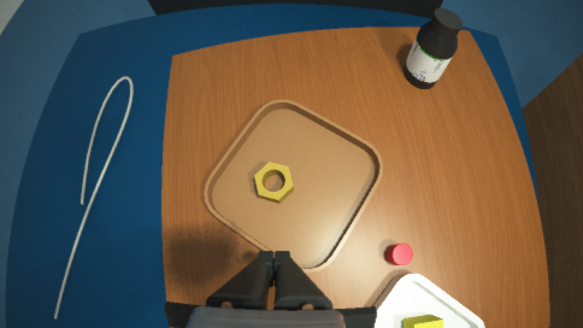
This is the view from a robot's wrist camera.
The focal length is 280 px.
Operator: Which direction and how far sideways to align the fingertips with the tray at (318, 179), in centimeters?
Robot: Probably 3.6 cm right.
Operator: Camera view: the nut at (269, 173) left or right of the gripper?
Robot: Hmm, left.
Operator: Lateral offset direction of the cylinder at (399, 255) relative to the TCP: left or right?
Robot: It's right for the cylinder at (399, 255).
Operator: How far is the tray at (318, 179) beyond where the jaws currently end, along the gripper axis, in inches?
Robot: 4.4 in ahead.
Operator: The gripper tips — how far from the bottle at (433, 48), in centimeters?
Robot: 24.1 cm away.
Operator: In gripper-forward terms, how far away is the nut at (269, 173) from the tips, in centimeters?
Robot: 10.7 cm forward.
